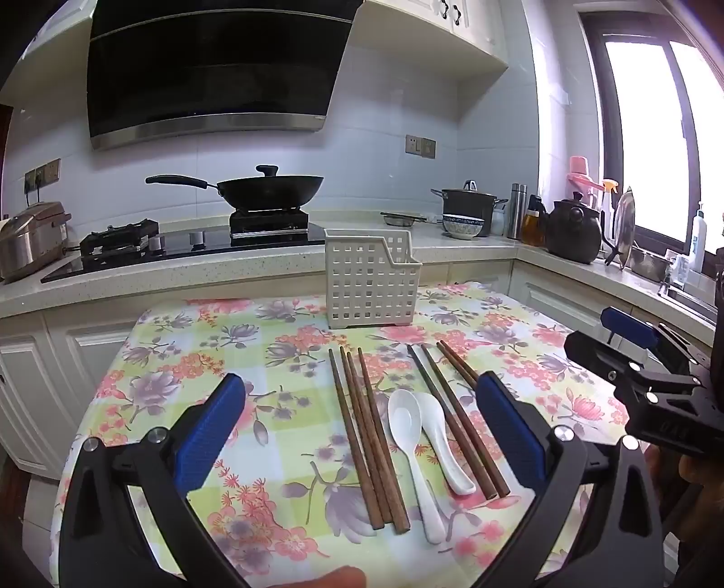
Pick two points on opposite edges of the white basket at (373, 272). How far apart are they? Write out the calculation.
Actual span: about 14.3 cm
Edge pixels: (326, 278), (419, 278)
Span in pixels = 419 - 326 = 93 px
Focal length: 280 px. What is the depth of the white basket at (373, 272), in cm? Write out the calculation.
Depth = focal length * actual span / span in pixels = 280 * 14.3 / 93 = 43.1 cm
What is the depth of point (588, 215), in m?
0.59
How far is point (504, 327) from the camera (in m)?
0.47
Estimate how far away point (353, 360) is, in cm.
36.4
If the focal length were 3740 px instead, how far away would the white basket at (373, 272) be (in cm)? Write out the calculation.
Depth = focal length * actual span / span in pixels = 3740 * 14.3 / 93 = 575.1 cm
